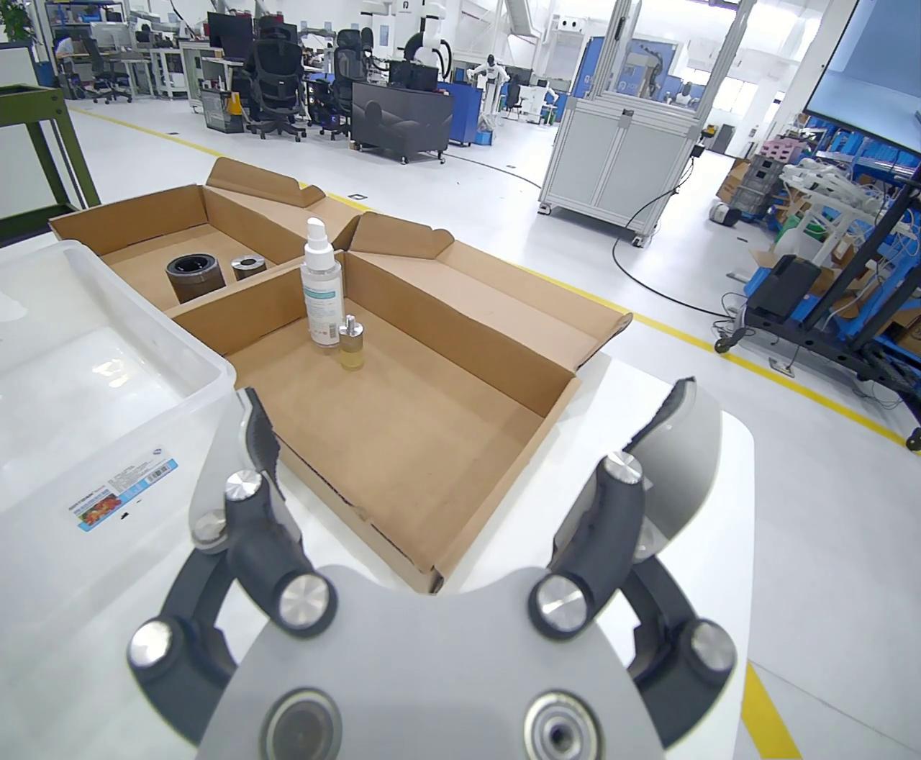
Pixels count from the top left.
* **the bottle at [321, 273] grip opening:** 4 cm
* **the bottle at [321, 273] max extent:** 14 cm
